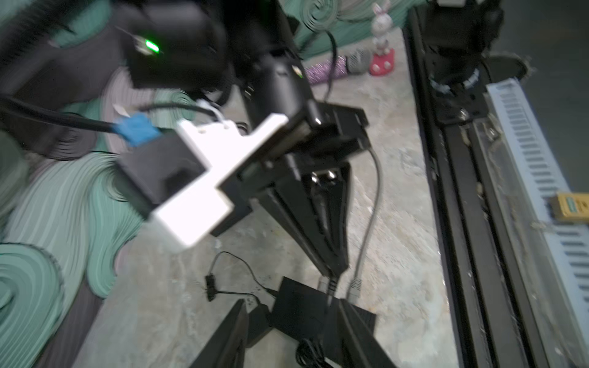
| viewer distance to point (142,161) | 9 centimeters. |
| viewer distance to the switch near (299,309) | 30 centimeters. |
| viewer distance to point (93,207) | 53 centimeters. |
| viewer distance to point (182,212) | 9 centimeters. |
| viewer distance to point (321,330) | 27 centimeters. |
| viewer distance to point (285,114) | 14 centimeters. |
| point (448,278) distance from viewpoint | 27 centimeters. |
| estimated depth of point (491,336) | 23 centimeters. |
